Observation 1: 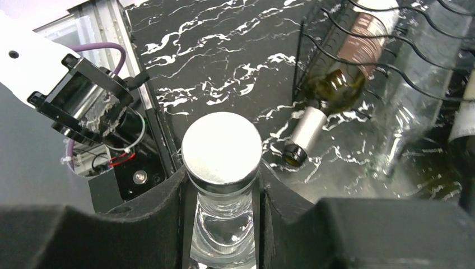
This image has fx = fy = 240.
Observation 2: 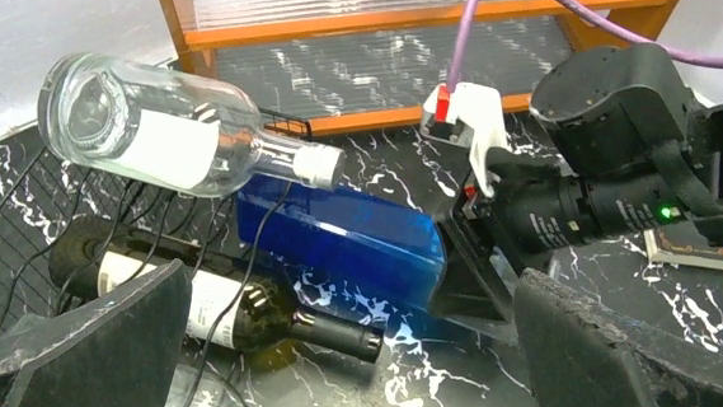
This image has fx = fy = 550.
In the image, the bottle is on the left.
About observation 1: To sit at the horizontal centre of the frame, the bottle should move left.
